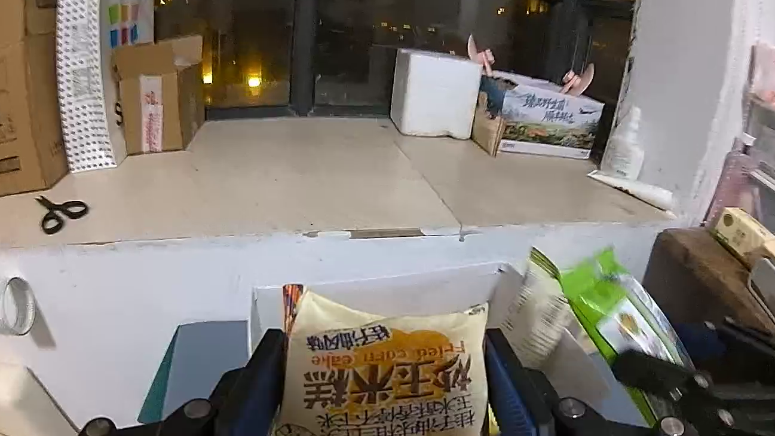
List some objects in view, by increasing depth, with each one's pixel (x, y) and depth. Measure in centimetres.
brown cardboard box: [162, 106]; 54.8 cm
white tube: [660, 198]; 60.6 cm
white plastic bottle: [623, 156]; 68.7 cm
white foam box: [434, 94]; 72.0 cm

